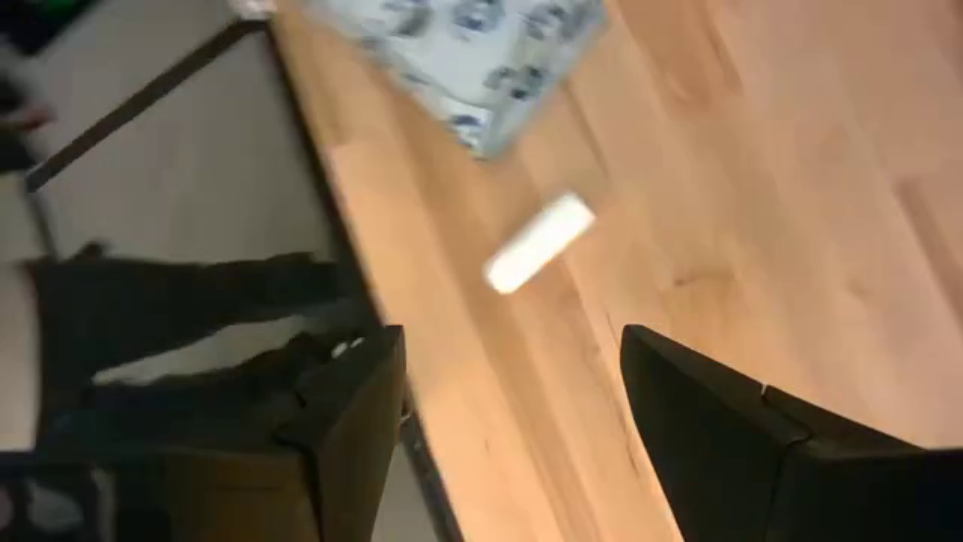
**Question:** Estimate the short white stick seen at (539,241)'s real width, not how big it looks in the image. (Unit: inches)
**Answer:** Somewhere near 1.1 in.

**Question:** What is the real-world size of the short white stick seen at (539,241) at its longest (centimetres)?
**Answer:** Best guess, 8.0 cm.

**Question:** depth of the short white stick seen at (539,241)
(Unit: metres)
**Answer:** Estimated at 0.307 m.

